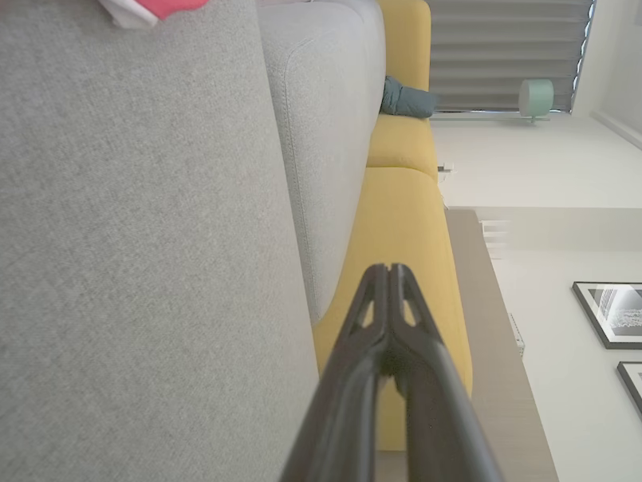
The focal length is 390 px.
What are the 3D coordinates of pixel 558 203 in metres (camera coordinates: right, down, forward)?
(1.286, -0.204, 1.938)

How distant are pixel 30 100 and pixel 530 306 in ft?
6.28

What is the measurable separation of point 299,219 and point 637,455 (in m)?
1.32

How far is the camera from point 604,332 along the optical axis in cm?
146.4

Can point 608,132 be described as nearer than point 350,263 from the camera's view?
No

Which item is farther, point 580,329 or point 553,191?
point 553,191

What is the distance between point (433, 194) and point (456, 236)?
33.3 cm

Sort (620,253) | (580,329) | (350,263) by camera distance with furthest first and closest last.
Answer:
(620,253)
(580,329)
(350,263)

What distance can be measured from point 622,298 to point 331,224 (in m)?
1.66

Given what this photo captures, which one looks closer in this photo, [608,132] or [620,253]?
[620,253]

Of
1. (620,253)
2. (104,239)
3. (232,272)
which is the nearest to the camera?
(104,239)

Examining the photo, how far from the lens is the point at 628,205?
185.4 cm

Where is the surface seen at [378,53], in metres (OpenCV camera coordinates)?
(0.284, -0.935, 1.909)

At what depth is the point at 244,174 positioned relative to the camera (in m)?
0.32

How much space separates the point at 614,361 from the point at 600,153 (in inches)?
72.12

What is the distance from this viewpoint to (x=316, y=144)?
26.00 inches

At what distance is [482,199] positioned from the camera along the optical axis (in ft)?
6.70

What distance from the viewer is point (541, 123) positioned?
3.20 meters

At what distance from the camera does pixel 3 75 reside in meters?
0.14

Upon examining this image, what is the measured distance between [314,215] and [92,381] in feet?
1.80

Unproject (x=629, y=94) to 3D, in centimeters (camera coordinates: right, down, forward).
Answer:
(258.2, -124.6, 286.5)

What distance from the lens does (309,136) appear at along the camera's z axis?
63.9 centimetres

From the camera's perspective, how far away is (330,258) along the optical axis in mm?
807
